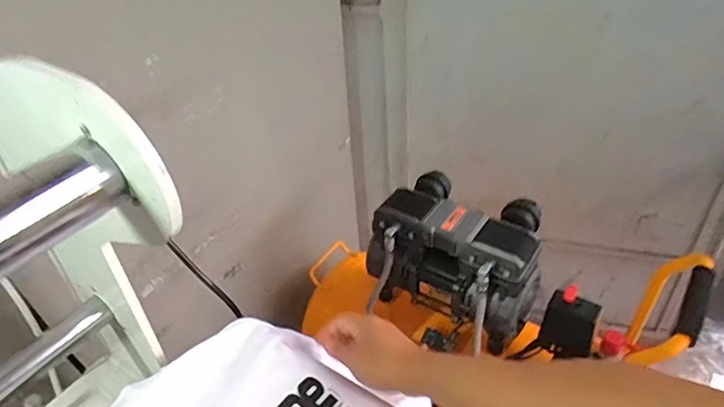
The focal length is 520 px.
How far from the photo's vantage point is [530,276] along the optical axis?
32.23 inches

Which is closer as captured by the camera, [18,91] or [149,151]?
[149,151]

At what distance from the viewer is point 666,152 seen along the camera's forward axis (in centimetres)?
113.1

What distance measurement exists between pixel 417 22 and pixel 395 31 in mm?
57

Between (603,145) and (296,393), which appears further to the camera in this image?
(603,145)

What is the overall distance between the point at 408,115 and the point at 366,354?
80.0cm

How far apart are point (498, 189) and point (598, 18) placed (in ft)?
1.42

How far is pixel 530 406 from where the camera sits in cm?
41.8

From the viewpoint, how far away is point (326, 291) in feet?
3.58

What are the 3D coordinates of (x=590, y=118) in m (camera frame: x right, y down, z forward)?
(0.490, -0.182, 1.111)

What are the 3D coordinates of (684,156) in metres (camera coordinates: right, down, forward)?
(0.702, -0.102, 1.127)

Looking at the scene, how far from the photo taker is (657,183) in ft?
3.90

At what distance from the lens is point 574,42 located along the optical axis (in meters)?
1.03

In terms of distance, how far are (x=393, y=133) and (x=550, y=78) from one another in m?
0.38

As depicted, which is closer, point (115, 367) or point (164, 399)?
point (164, 399)

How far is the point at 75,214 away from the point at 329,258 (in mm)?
649

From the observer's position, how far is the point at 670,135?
43.16 inches

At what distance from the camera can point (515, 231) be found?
2.691 feet

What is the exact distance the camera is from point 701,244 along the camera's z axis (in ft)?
4.09

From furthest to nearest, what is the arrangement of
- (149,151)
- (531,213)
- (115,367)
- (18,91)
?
(531,213)
(115,367)
(18,91)
(149,151)

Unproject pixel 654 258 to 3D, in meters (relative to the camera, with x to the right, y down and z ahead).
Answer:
(0.725, 0.136, 1.284)

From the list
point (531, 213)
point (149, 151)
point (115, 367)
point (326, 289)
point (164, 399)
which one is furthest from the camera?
point (326, 289)

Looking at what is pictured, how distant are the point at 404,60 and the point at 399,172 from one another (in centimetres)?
30.6
